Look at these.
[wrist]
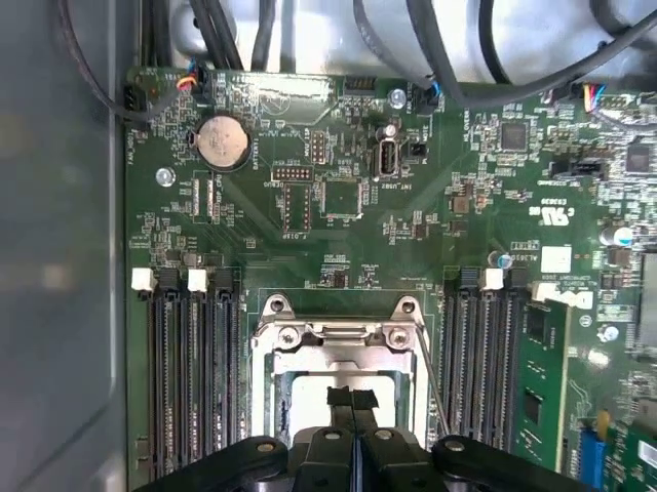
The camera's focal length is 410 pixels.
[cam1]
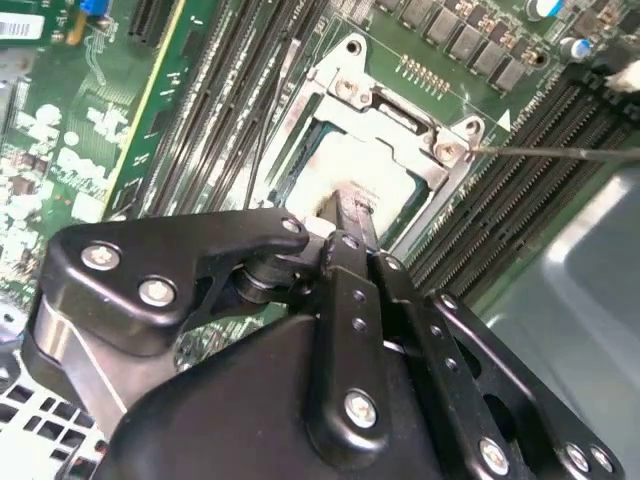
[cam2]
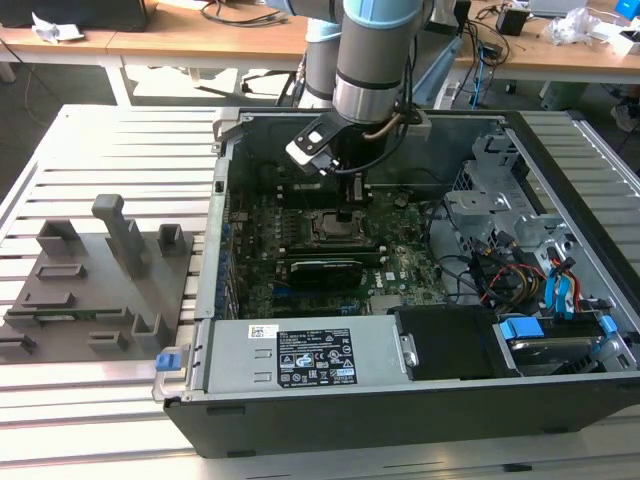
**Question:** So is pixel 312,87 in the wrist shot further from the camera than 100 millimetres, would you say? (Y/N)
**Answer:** Y

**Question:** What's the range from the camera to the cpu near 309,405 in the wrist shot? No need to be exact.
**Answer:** Its depth is about 166 millimetres.

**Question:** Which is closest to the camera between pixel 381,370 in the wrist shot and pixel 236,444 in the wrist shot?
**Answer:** Pixel 236,444 in the wrist shot, by the look of it.

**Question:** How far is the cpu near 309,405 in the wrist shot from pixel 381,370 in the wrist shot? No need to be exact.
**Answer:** Roughly 33 millimetres.

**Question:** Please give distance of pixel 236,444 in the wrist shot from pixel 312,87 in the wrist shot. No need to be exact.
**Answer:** Close to 136 millimetres.

